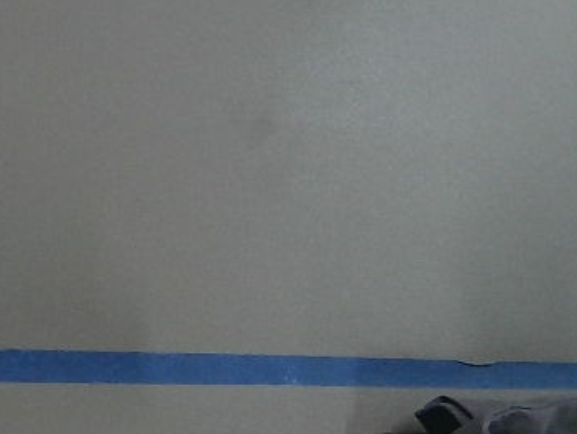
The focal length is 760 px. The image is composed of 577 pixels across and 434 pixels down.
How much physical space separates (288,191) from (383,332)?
0.200 ft

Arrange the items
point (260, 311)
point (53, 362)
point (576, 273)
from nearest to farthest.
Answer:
point (53, 362)
point (260, 311)
point (576, 273)

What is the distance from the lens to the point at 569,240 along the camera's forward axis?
0.312m

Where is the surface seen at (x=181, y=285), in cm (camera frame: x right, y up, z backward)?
(-3.6, -2.3, -25.7)

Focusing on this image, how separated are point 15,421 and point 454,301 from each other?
0.159 meters

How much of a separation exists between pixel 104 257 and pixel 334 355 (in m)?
0.086

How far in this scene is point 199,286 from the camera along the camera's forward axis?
0.259 metres

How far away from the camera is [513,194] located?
30.9 cm

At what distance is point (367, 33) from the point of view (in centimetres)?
30.6

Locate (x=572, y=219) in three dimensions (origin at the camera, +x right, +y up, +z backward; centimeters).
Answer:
(11.4, -0.1, -31.6)

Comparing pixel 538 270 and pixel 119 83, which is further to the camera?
pixel 538 270

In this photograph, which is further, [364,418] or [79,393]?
[364,418]

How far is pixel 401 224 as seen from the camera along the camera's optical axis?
0.290m

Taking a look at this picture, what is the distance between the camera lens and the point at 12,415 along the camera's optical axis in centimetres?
23.0

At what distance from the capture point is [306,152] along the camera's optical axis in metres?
0.284

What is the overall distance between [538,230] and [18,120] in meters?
0.201

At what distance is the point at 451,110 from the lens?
0.310m

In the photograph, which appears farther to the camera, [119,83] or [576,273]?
[576,273]

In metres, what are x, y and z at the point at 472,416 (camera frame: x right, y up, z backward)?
(0.064, -0.070, -0.273)

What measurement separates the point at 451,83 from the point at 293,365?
13.3 centimetres

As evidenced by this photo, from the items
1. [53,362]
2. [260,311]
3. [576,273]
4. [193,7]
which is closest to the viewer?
[53,362]

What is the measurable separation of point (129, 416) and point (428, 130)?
0.513ft

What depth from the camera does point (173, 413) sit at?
0.246 metres
